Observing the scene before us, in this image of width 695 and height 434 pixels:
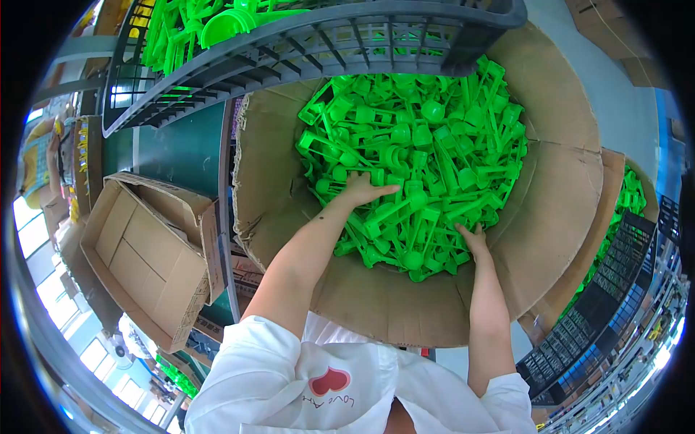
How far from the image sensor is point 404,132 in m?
0.500

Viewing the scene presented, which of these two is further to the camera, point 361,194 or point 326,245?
point 361,194

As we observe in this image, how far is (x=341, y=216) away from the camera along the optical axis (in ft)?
1.344

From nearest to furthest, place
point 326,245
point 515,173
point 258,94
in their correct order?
point 258,94 → point 326,245 → point 515,173

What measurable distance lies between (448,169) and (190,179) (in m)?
0.576

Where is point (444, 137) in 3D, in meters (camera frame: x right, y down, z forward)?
(0.232, -0.224, 0.501)

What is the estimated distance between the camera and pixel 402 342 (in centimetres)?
40.7

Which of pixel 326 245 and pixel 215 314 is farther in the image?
pixel 215 314

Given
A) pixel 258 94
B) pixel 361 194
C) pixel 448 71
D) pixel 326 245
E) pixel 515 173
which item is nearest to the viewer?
pixel 448 71

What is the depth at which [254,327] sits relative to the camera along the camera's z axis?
0.199 meters

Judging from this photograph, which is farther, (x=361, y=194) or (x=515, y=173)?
(x=515, y=173)

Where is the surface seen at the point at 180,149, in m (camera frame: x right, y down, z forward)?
(-0.346, -0.155, 0.335)

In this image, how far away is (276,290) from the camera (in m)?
0.261

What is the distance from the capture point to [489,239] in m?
0.580

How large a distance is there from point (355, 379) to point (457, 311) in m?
0.392

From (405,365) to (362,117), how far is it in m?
0.516

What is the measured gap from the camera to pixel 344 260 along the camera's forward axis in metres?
0.567

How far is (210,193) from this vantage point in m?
0.354

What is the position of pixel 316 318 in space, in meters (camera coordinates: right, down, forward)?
(-0.092, 0.236, 0.532)

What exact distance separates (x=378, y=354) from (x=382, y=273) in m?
0.333

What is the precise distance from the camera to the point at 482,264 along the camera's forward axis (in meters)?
0.429

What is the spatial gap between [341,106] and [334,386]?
0.527 m

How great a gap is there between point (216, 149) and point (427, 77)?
434 mm
